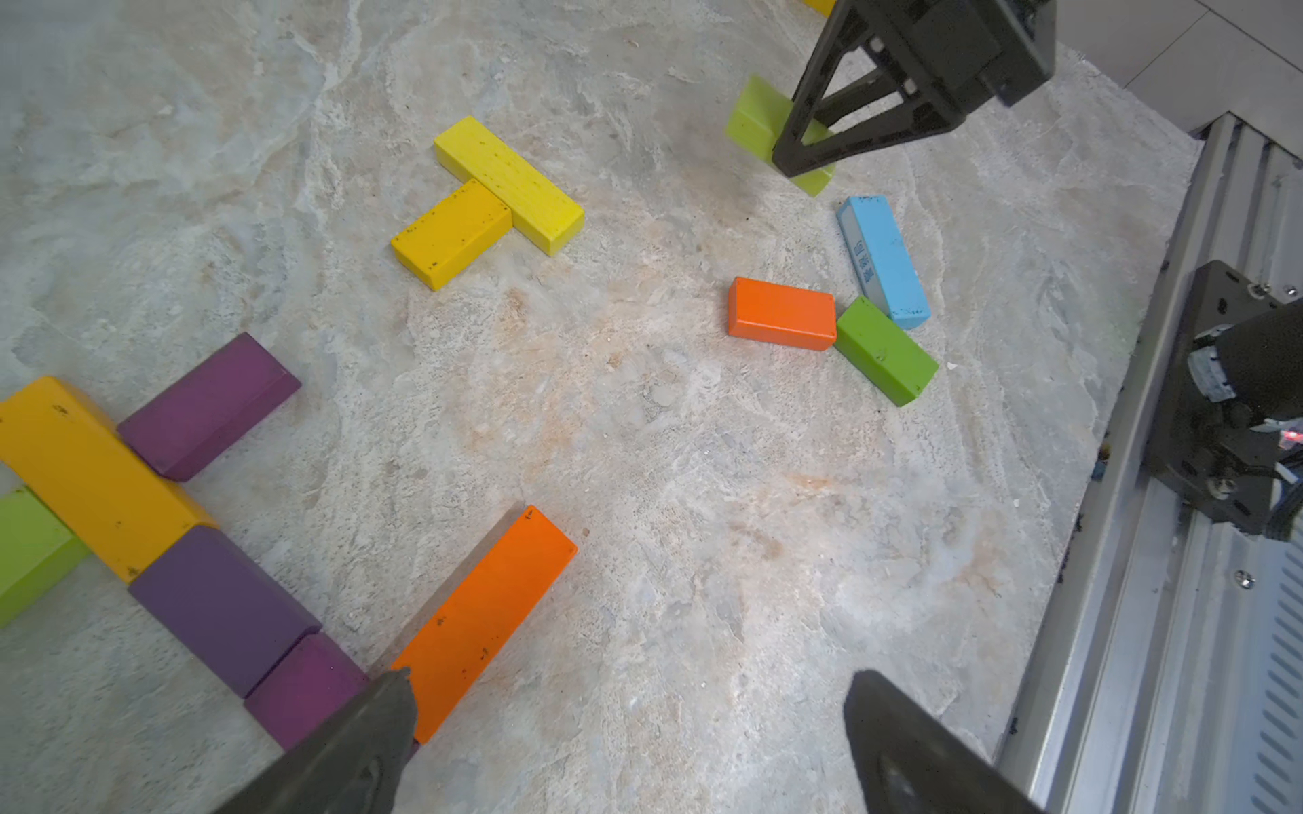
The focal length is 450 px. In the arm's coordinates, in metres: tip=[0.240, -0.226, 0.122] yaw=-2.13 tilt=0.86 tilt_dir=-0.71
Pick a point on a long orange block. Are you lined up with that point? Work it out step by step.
Long orange block: at (495, 597)
Where the gripper would land if lowered straight down: (592, 652)
Error right in the picture ~ -0.041 m
Error up in the picture ~ 0.019 m
Picture right, in the arm's axes = (cos(yaw), sin(yaw)) = (cos(-2.13), sin(-2.13)) = (-0.531, -0.848)
Picture up, in the arm's axes = (-sin(yaw), cos(yaw)) = (0.848, -0.531)
Move = error right * picture right + error up * picture up = -0.041 * (-0.531, -0.848) + 0.019 * (0.848, -0.531) = (0.038, 0.025) m
New position = tip + move = (0.240, -0.226) + (0.038, 0.025) = (0.278, -0.201) m
Length of the move = sqrt(0.038**2 + 0.025**2) = 0.045 m
Lined up (within 0.02 m)? 0.045 >= 0.02, so no
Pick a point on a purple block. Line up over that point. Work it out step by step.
Purple block: at (224, 397)
Where the gripper would land if lowered straight down: (592, 652)
Error right in the picture ~ -0.157 m
Error up in the picture ~ 0.094 m
Picture right, in the arm's axes = (cos(yaw), sin(yaw)) = (cos(-2.13), sin(-2.13)) = (-0.531, -0.848)
Picture up, in the arm's axes = (-sin(yaw), cos(yaw)) = (0.848, -0.531)
Move = error right * picture right + error up * picture up = -0.157 * (-0.531, -0.848) + 0.094 * (0.848, -0.531) = (0.163, 0.083) m
New position = tip + move = (0.240, -0.226) + (0.163, 0.083) = (0.403, -0.143) m
Length of the move = sqrt(0.163**2 + 0.083**2) = 0.183 m
Lined up before moving (within 0.02 m)? 0.183 >= 0.02, so no
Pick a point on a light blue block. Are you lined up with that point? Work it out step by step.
Light blue block: at (875, 244)
Where the gripper would land if lowered straight down: (592, 652)
Error right in the picture ~ 0.168 m
Error up in the picture ~ 0.212 m
Picture right, in the arm's axes = (cos(yaw), sin(yaw)) = (cos(-2.13), sin(-2.13)) = (-0.531, -0.848)
Picture up, in the arm's axes = (-sin(yaw), cos(yaw)) = (0.848, -0.531)
Move = error right * picture right + error up * picture up = 0.168 * (-0.531, -0.848) + 0.212 * (0.848, -0.531) = (0.091, -0.255) m
New position = tip + move = (0.240, -0.226) + (0.091, -0.255) = (0.331, -0.481) m
Length of the move = sqrt(0.091**2 + (-0.255)**2) = 0.271 m
Lined up (within 0.02 m)? 0.271 >= 0.02, so no
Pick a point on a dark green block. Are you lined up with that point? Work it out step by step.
Dark green block: at (879, 349)
Where the gripper would land if lowered straight down: (592, 652)
Error right in the picture ~ 0.157 m
Error up in the picture ~ 0.143 m
Picture right, in the arm's axes = (cos(yaw), sin(yaw)) = (cos(-2.13), sin(-2.13)) = (-0.531, -0.848)
Picture up, in the arm's axes = (-sin(yaw), cos(yaw)) = (0.848, -0.531)
Move = error right * picture right + error up * picture up = 0.157 * (-0.531, -0.848) + 0.143 * (0.848, -0.531) = (0.038, -0.209) m
New position = tip + move = (0.240, -0.226) + (0.038, -0.209) = (0.278, -0.435) m
Length of the move = sqrt(0.038**2 + (-0.209)**2) = 0.212 m
Lined up (within 0.02 m)? 0.212 >= 0.02, so no
